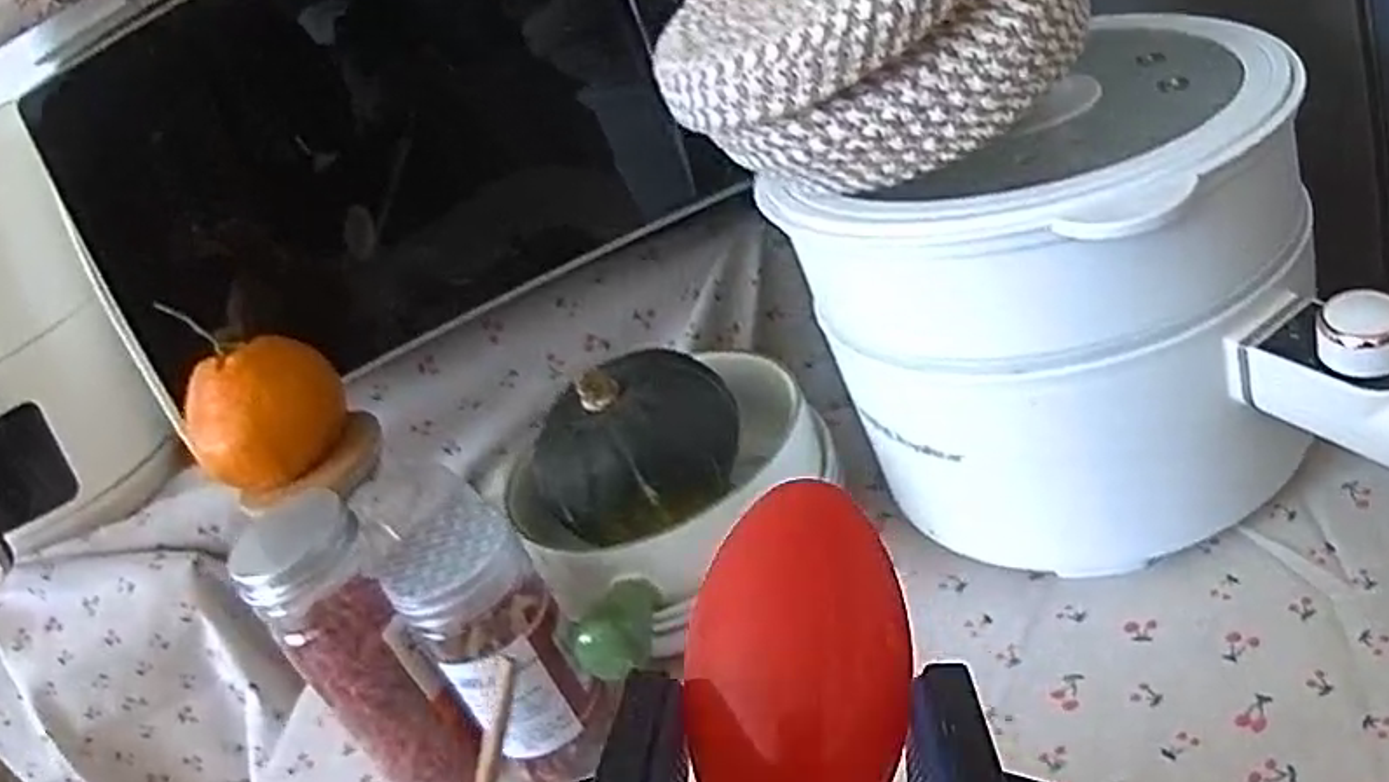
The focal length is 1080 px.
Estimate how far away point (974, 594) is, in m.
0.464
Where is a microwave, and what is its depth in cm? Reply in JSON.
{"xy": [363, 116], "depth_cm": 53.2}
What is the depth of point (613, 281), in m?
0.662
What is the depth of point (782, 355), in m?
0.688
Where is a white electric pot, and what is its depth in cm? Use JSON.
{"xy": [1081, 344], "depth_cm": 37.0}
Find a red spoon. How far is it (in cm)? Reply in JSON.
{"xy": [800, 636], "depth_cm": 12.6}
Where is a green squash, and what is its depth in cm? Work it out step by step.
Location: (636, 447)
Endpoints: (536, 495), (733, 396)
Apparent span = √((733 - 536)² + (495 - 396)²) = 220 px
Real span ≈ 10.0 cm
Distance from the camera = focal length × real span / apparent span = 1080 × 10.0 / 220 = 49.1 cm
